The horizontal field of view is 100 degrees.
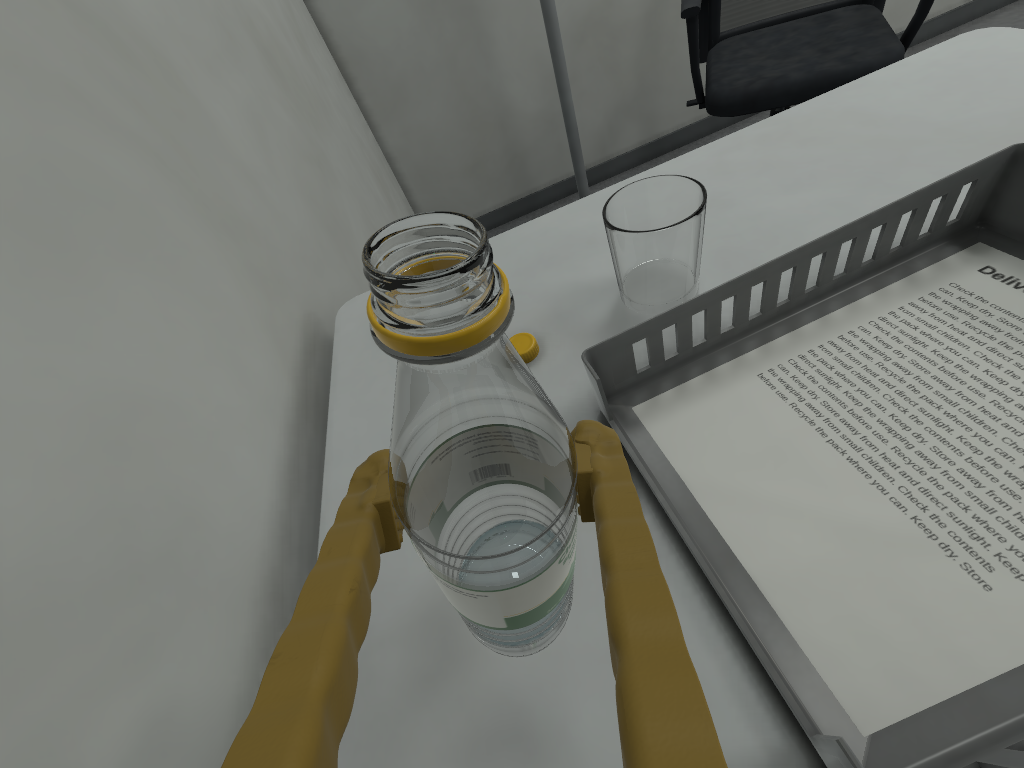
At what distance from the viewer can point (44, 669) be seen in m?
0.194

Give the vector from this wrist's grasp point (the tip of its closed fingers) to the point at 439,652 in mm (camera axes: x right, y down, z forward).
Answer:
(-37, 139, 102)

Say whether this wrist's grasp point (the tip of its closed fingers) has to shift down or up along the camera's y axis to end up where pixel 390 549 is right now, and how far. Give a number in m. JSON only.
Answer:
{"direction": "down", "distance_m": 0.020}

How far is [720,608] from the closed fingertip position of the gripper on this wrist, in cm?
17.3

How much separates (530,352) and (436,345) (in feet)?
1.048

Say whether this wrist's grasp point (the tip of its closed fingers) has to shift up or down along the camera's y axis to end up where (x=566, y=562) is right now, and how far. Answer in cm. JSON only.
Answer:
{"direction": "down", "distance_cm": 3.1}

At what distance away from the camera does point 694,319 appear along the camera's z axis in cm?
37.5

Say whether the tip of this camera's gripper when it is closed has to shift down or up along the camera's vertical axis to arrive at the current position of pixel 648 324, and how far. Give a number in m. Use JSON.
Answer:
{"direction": "up", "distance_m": 0.075}

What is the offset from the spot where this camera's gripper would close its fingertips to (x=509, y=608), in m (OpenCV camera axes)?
(0.008, 0.045, -0.021)

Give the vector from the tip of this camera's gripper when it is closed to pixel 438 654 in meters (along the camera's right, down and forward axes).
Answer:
(-0.038, 0.139, 0.102)

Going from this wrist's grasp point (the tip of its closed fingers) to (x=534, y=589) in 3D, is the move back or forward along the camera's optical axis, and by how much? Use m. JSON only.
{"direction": "back", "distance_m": 0.027}

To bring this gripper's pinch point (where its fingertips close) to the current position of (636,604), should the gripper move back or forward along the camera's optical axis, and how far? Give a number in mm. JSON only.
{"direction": "back", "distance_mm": 93}

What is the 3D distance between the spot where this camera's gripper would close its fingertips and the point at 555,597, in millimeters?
56

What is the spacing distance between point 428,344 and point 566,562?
108mm

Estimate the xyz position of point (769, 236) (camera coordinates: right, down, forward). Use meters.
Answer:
(0.246, -0.141, 0.409)

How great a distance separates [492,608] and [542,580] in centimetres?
2.2

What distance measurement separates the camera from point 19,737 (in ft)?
0.585

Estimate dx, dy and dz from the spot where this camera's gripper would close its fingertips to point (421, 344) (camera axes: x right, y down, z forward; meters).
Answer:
(-0.008, -0.040, -0.090)

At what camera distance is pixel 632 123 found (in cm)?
188.2

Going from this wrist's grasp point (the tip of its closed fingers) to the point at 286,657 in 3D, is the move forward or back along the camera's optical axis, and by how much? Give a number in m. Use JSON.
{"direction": "back", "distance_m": 0.093}
